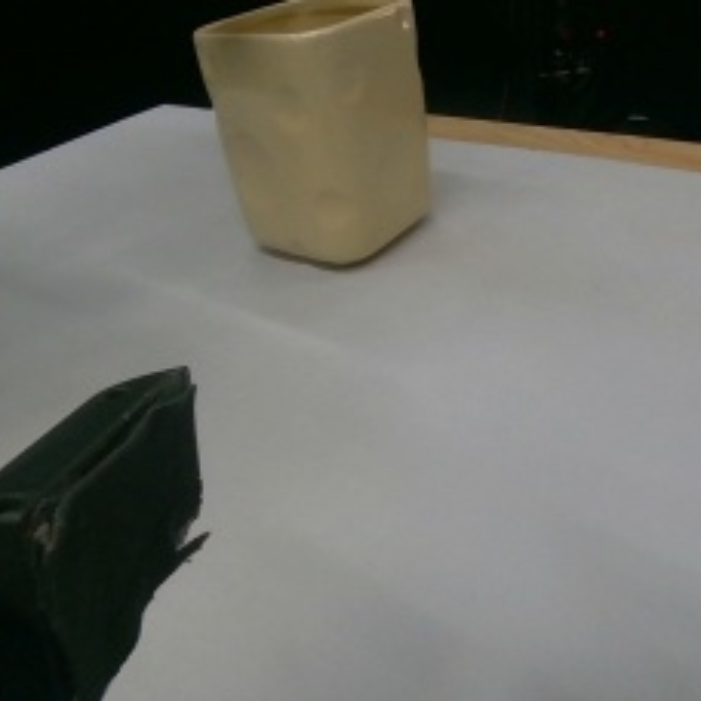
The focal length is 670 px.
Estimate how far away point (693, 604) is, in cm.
17.3
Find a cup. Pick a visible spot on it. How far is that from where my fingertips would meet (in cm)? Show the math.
Where the fingertips would meet: at (467, 407), depth ≈ 11.2 cm
Cup: at (318, 130), depth ≈ 29.1 cm
Forward = object depth - fingertip depth = 29.1 - 11.2 = 17.9 cm
Right of the fingertips ≈ -5.1 cm
Down from the fingertips ≈ -11.0 cm
Straight-line distance = sqrt(forward^2 + right^2 + down^2) = sqrt(17.9^2 + (-5.1)^2 + (-11.0)^2) = 21.6 cm
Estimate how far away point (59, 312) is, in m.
0.34
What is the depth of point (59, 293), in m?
0.36
